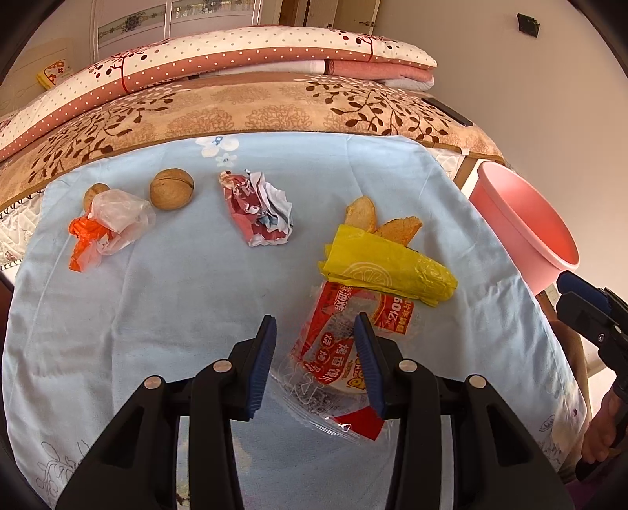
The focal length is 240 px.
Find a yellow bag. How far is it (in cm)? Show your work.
Location: (389, 267)
Edge pixels: (381, 293), (399, 243)
Apparent size = √((399 - 381)² + (293 - 243)²) = 53 px
Physical size ≈ 3.1 cm
Distance from the camera = focal length × physical size / apparent size = 240 × 3.1 / 53 = 14.0 cm
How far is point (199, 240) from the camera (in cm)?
16.1
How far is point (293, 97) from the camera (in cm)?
35.3
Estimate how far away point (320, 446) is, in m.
0.096
